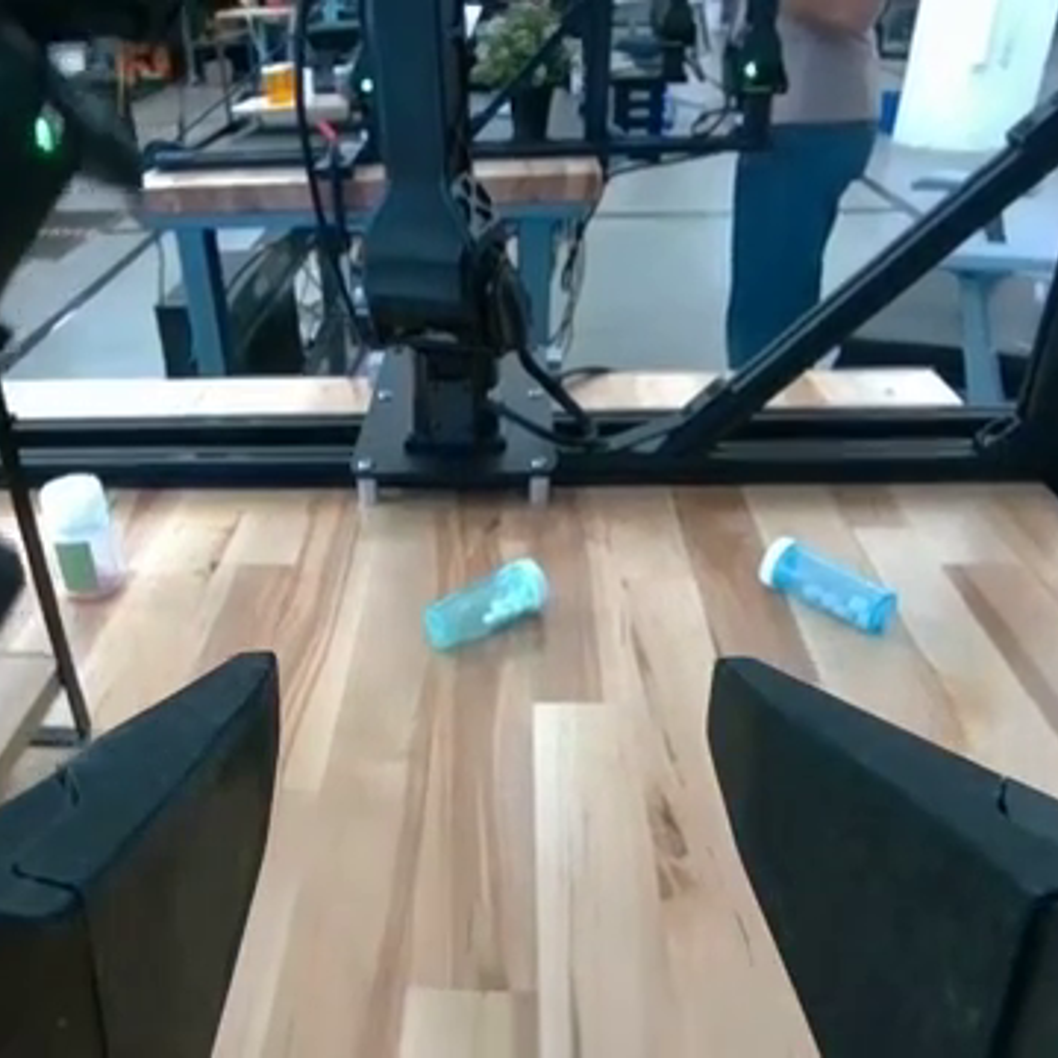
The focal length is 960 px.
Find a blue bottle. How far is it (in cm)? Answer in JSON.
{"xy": [495, 601], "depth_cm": 47.2}
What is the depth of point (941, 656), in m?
0.445
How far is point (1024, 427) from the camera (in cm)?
56.2
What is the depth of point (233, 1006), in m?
0.312
